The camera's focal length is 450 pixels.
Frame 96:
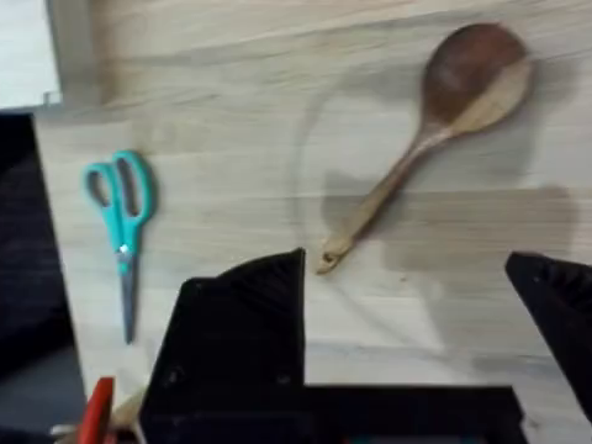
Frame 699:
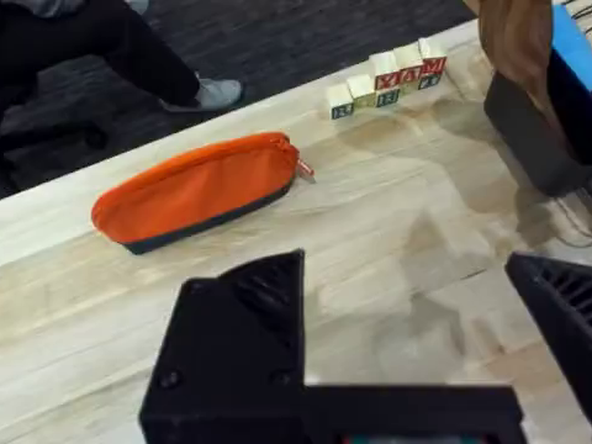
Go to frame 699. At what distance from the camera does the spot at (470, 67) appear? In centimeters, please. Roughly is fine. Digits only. 60
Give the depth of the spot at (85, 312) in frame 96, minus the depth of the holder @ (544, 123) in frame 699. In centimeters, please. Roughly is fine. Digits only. 8
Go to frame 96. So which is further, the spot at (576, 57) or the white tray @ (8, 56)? white tray @ (8, 56)
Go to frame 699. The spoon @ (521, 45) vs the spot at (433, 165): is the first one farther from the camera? no
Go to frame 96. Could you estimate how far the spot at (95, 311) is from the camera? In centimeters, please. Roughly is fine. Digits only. 50
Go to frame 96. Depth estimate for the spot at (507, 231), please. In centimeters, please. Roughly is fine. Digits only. 35
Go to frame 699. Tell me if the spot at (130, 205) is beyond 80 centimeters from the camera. no
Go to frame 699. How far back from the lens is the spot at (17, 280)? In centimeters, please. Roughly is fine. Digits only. 54
